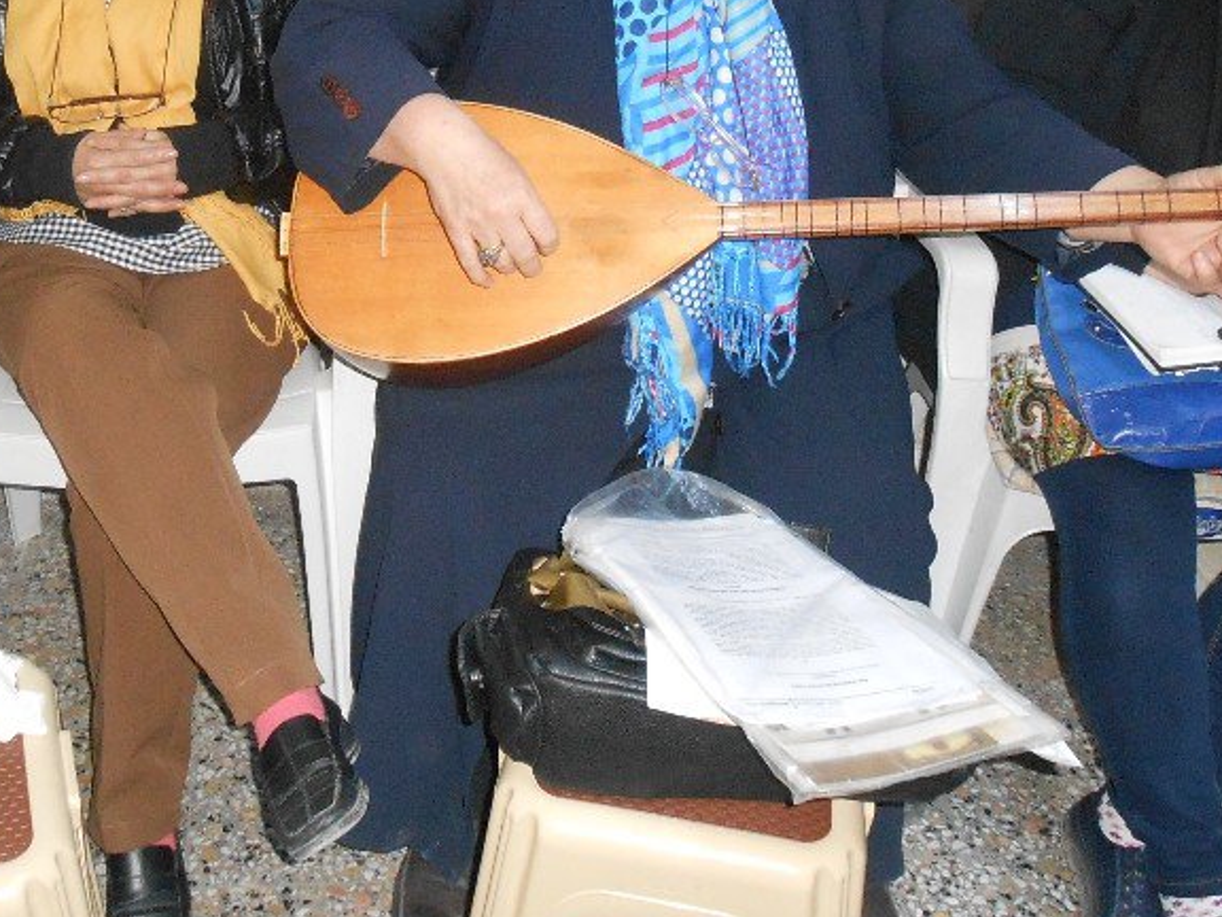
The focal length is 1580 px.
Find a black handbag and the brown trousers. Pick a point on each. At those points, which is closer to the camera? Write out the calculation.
Black handbag: at (599, 699), depth ≈ 112.9 cm
Brown trousers: at (153, 504), depth ≈ 140.1 cm
Compare the depths: 112.9 < 140.1
Answer: black handbag
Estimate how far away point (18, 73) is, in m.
1.67
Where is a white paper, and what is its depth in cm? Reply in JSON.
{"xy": [1203, 317], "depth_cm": 144.8}
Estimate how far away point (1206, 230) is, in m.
1.39
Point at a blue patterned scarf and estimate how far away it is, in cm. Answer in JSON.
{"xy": [696, 47], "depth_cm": 147.6}
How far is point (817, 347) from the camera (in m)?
1.53
